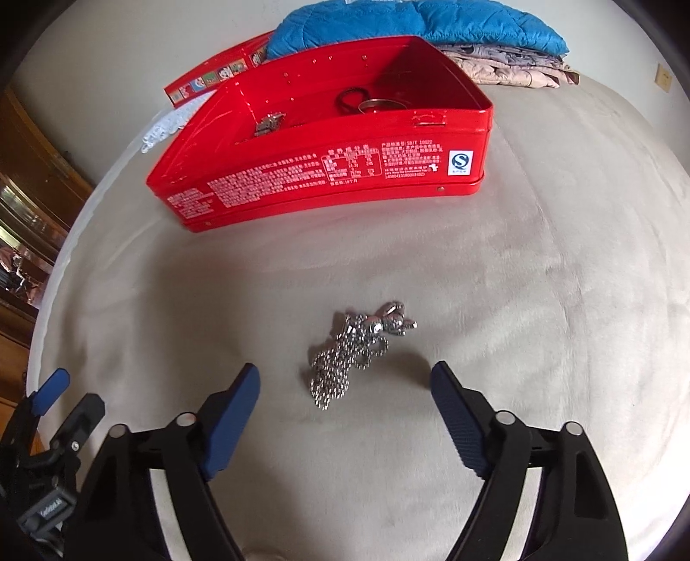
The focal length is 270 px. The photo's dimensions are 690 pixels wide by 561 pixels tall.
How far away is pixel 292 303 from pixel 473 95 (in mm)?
179

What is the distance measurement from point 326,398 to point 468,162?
0.518 ft

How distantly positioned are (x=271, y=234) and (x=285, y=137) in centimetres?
7.3

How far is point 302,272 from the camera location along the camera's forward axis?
161mm

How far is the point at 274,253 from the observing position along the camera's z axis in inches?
6.76

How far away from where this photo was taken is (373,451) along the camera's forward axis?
112mm

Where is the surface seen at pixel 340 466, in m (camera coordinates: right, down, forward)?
(-0.002, 0.085, 0.111)

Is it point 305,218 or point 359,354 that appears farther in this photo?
point 305,218

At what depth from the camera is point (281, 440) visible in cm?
12.2

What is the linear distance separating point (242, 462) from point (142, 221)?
29.2 centimetres

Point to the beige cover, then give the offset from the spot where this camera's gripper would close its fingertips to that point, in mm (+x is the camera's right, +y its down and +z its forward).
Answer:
(539,302), offset (110, -32, -8)

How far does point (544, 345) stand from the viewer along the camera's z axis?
0.11 m

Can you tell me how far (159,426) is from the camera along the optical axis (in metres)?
0.14

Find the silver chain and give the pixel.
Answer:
[358, 350]

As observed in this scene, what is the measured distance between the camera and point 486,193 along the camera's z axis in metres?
0.16

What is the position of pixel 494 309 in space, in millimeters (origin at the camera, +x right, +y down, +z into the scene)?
(81, 8, 126)

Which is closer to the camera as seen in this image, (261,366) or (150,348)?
(261,366)

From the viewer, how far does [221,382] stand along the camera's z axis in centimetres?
14.2

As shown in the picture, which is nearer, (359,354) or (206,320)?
(359,354)
